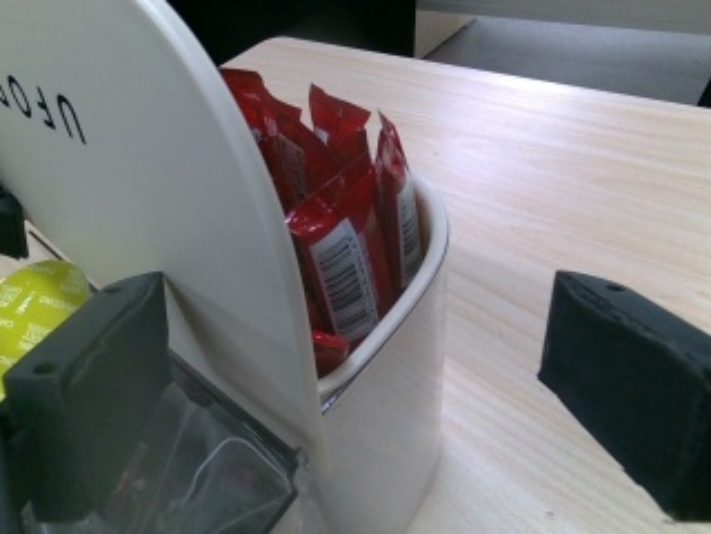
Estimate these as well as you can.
### What is the range offset of the spot at 614,76 behind the spot at 518,321?
About 128.3 centimeters

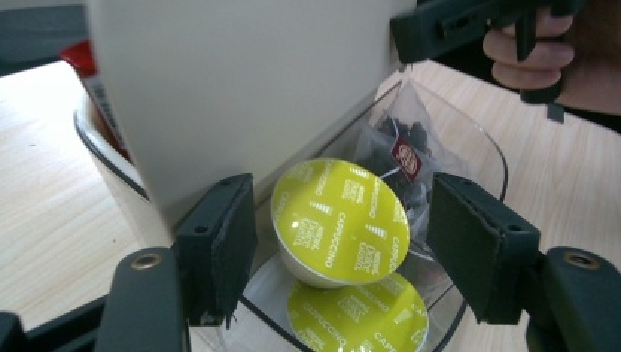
### What is the range offset of the spot at 124,181 behind the spot at 182,23?
About 2.6 centimeters

